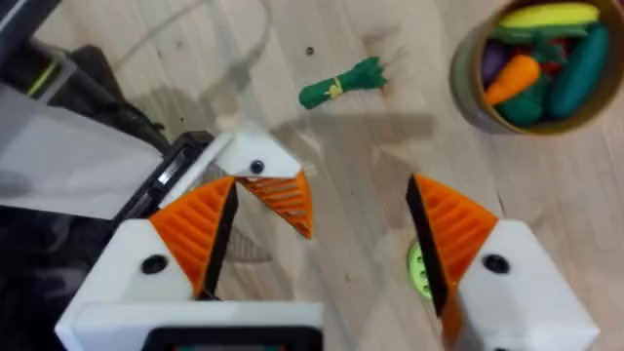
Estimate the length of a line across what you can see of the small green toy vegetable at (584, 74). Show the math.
Real size ≈ 3.1 cm
Edges: (567, 64), (596, 82)
Apparent size = √((596 - 567)² + (82 - 64)²) = 34 px
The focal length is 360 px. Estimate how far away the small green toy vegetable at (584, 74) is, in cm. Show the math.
Distance = focal length · real size / apparent size = 360 · 3.1 / 34 = 32.8 cm
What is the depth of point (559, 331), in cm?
9.9
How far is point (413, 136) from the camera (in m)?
0.430
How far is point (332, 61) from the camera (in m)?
0.419
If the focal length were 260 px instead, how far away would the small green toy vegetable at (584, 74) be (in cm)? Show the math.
Distance = focal length · real size / apparent size = 260 · 3.1 / 34 = 23.7 cm
